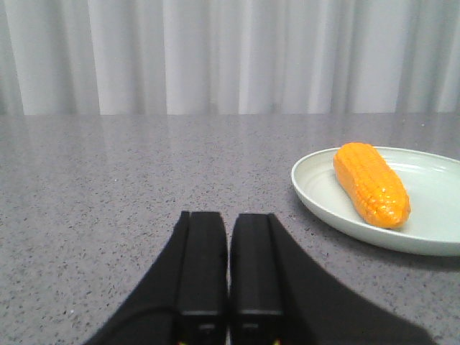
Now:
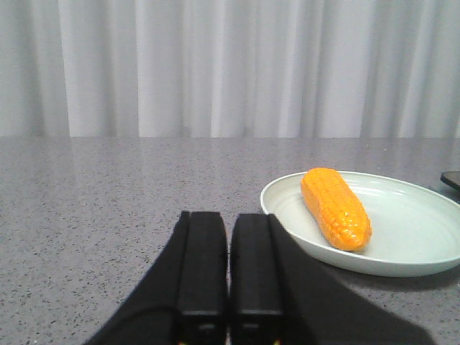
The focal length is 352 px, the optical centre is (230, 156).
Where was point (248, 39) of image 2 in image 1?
[277, 10]
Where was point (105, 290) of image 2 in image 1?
[138, 263]
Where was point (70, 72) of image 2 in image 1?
[98, 49]
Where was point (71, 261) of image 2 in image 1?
[104, 234]
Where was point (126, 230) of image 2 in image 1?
[157, 205]
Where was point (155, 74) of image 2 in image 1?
[182, 50]
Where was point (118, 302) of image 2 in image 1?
hidden
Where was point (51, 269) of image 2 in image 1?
[86, 241]
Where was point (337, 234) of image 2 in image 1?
[373, 211]
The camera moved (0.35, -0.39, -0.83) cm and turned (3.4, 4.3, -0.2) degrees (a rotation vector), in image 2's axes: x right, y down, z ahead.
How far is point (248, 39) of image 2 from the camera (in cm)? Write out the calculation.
Same point in image 1: (277, 10)
Lens distortion: small
Corrected for the turn = (277, 10) rotated by (-3.4, -4.3, 0.2) degrees = (250, 35)
Disparity in y = 35 - 39 = -4 px, too small to triangulate
Estimated depth ≈ 70.3 cm
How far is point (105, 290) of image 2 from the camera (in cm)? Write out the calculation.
Same point in image 1: (138, 263)
Lens distortion: small
Corrected for the turn = (138, 263) rotated by (-3.4, -4.3, 0.2) degrees = (107, 289)
Disparity in x = 107 - 105 = 2 px, too small to triangulate
Estimated depth ≈ 26.1 cm
